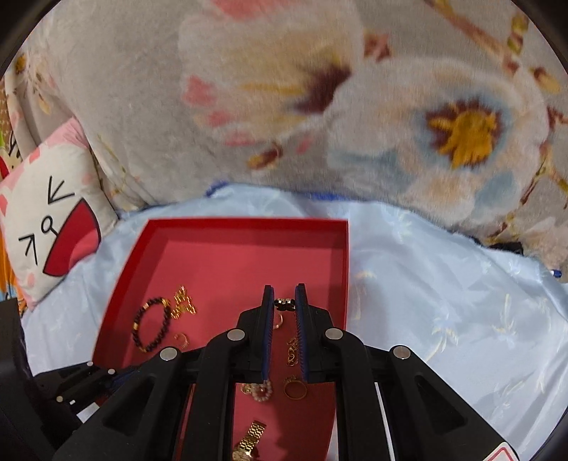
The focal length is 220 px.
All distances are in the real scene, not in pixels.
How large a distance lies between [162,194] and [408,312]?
0.39 meters

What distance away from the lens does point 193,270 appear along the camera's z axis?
245 millimetres

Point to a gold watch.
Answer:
(250, 441)

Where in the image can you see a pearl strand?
(263, 390)

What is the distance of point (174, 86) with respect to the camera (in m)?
0.16

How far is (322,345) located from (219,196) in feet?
0.87

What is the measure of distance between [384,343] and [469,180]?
168 millimetres

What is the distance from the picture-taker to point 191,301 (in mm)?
222

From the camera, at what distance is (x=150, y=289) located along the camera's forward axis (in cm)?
23.9

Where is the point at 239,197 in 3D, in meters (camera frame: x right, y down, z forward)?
(-0.058, -0.052, 0.271)

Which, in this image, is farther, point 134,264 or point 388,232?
point 134,264

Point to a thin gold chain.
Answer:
[291,349]

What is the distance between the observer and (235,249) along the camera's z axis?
252 millimetres

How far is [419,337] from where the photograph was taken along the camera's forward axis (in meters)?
0.15

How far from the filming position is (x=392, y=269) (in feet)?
0.61

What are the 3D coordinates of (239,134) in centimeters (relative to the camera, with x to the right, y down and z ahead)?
(-4.7, -10.6, 20.2)

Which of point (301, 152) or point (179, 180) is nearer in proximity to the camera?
point (301, 152)

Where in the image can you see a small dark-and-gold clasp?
[284,303]

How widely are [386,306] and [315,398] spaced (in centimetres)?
10.1

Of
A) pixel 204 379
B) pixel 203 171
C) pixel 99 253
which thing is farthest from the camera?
pixel 99 253

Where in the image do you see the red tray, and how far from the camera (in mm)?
[227,255], 249 mm

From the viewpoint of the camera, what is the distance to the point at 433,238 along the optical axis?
0.18m

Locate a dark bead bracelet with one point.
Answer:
(151, 325)
